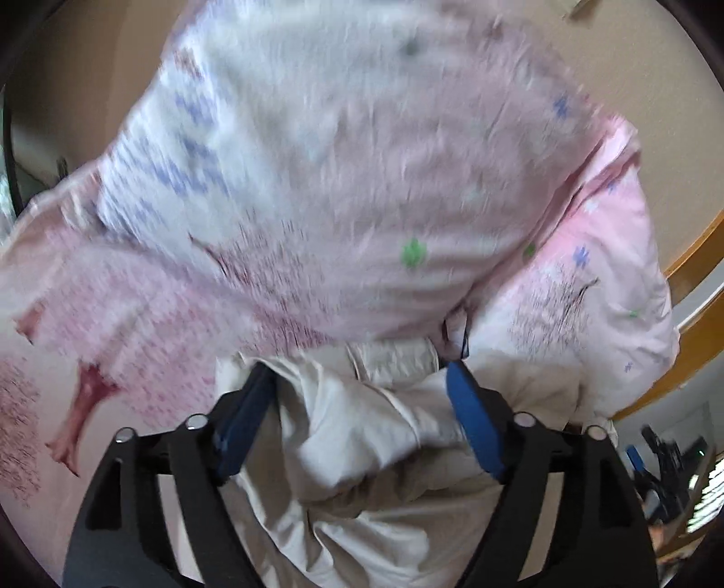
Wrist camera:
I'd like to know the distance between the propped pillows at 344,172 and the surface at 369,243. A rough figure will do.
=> 6 centimeters
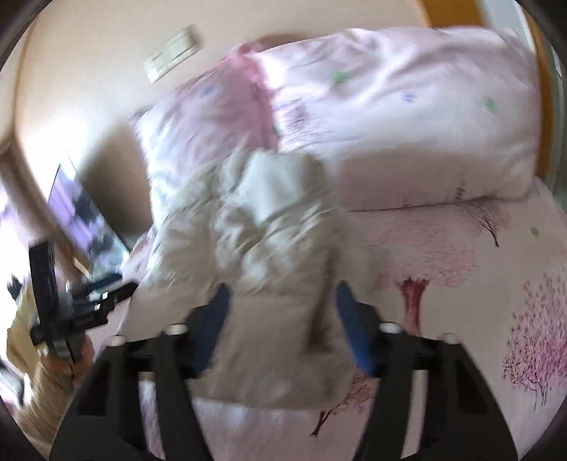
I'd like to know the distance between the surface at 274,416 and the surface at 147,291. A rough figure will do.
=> 19 centimeters
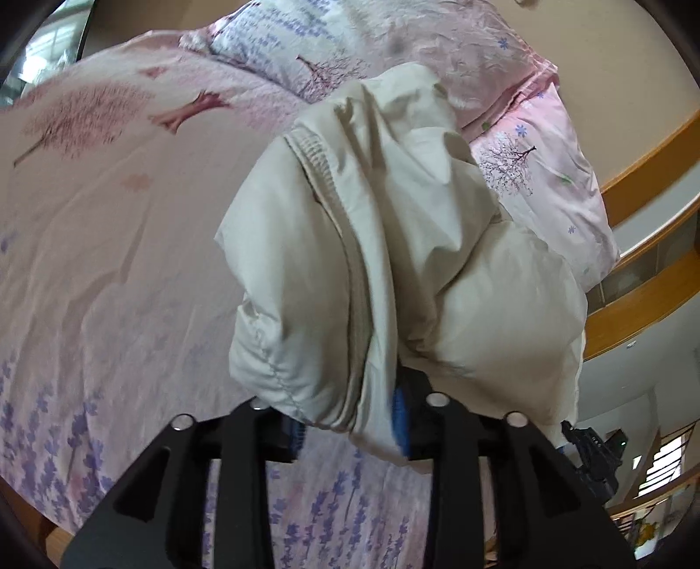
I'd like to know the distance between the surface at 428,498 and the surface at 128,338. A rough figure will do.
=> 24 centimeters
